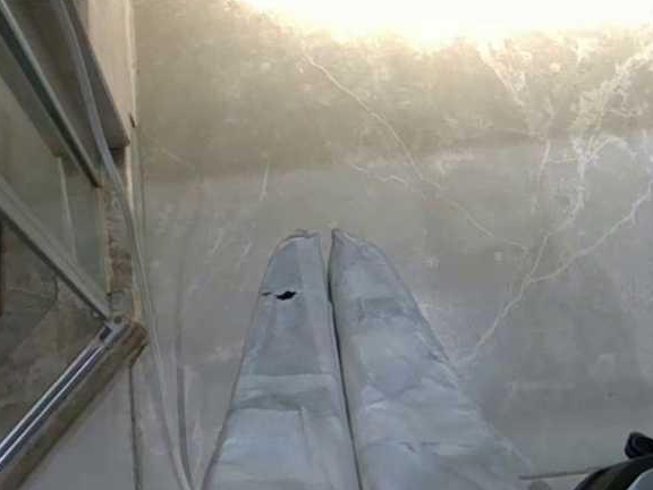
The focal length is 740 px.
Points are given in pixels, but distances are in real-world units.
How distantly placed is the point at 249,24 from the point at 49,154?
0.321m

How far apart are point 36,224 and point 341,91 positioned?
39.6 centimetres

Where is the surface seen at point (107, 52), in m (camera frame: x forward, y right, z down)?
(0.590, -0.179, -0.153)

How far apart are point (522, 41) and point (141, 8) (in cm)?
39.0

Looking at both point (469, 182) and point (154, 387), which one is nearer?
point (154, 387)

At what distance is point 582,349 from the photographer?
68.7 cm

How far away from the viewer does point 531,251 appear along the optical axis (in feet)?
2.346

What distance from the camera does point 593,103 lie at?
0.774 meters

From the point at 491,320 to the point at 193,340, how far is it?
0.271 m

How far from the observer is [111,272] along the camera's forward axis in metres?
0.626

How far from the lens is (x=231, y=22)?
76.4cm

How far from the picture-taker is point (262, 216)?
2.294 feet

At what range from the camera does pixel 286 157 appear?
0.722m

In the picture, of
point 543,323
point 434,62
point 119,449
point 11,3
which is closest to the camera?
point 11,3

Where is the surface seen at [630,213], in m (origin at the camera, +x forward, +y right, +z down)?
(0.738, 0.284, -0.028)

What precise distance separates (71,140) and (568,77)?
1.622 ft

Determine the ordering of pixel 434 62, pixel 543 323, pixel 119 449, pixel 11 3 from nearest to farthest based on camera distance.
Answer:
pixel 11 3 < pixel 119 449 < pixel 543 323 < pixel 434 62

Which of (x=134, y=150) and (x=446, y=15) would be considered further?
(x=446, y=15)

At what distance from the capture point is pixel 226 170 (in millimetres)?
711

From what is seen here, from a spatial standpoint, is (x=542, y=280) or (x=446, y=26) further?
(x=446, y=26)

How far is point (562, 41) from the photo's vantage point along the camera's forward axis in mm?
794

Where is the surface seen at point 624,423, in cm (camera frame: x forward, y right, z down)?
(65.7, 25.3, 15.6)

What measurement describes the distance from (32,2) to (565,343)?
0.519m
